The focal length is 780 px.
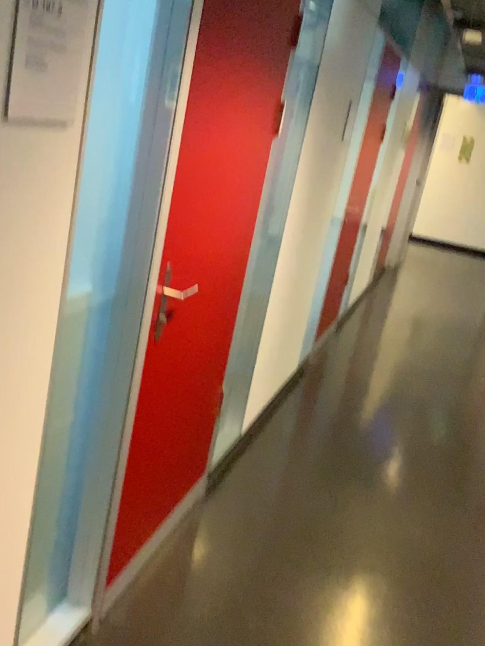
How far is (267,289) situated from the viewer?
11.2ft

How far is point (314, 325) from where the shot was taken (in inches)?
194

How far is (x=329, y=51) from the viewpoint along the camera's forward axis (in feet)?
11.7

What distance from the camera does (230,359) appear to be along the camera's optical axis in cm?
324

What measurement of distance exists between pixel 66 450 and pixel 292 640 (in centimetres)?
101

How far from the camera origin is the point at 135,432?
229cm

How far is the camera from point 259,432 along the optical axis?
4.06m

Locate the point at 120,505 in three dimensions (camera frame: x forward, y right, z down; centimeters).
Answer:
(239, -37, 56)

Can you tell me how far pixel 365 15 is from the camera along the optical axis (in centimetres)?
417

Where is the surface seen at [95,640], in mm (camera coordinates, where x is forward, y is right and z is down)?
(2323, -443, 955)

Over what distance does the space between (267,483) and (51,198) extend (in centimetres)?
232

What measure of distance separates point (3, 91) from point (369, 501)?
2.78 m

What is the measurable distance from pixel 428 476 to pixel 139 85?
2737 millimetres

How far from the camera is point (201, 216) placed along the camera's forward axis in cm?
234

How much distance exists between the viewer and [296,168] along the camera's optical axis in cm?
342

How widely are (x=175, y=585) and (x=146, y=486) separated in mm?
390

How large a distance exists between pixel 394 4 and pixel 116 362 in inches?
125

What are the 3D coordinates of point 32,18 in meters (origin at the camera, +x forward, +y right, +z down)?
(1.23, -0.33, -0.48)
